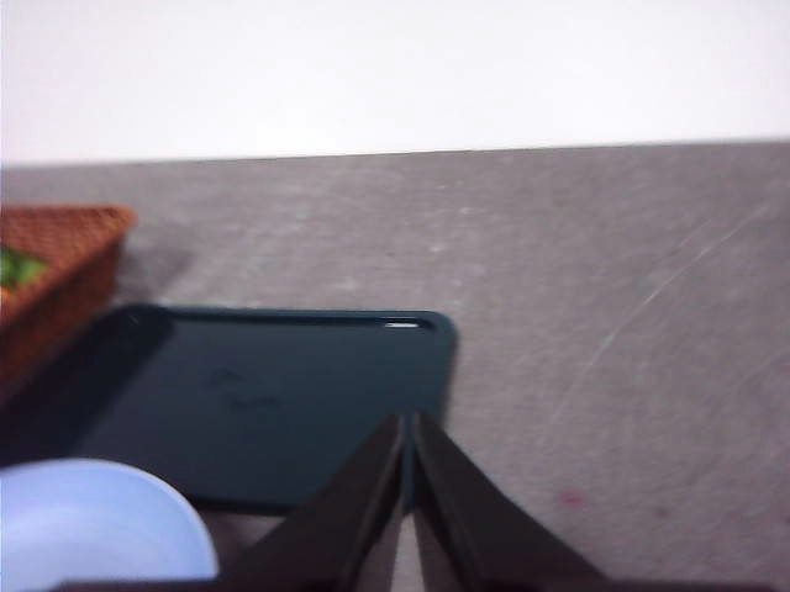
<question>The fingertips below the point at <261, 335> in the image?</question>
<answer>yes</answer>
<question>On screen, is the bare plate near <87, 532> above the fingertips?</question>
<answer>no</answer>
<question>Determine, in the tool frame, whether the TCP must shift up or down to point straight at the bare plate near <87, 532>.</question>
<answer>down</answer>
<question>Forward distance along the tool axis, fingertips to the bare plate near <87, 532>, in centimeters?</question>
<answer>approximately 10.0 cm</answer>
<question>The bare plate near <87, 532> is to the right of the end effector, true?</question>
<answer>no</answer>
